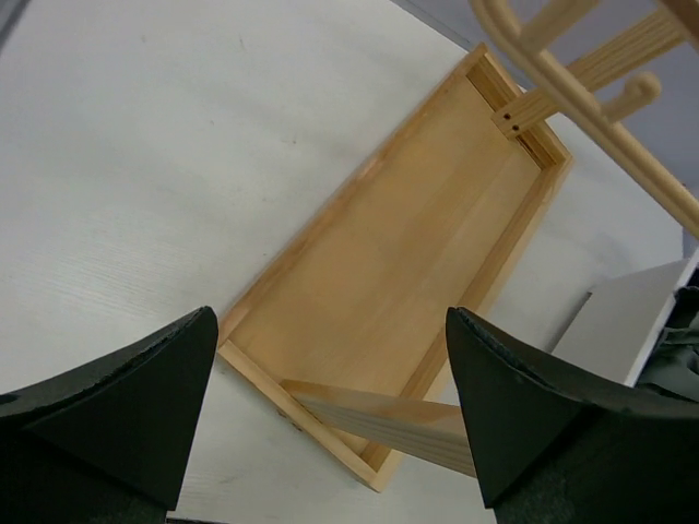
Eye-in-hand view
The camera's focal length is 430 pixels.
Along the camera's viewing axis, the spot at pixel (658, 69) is 0.670 m out.
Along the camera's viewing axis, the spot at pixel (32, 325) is 0.372 m out.
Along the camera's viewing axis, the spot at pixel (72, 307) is 0.387 m out.
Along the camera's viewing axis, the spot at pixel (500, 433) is 0.098 m out.
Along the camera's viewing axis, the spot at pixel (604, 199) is 0.763 m out.
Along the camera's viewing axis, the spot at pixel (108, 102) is 0.429 m out.
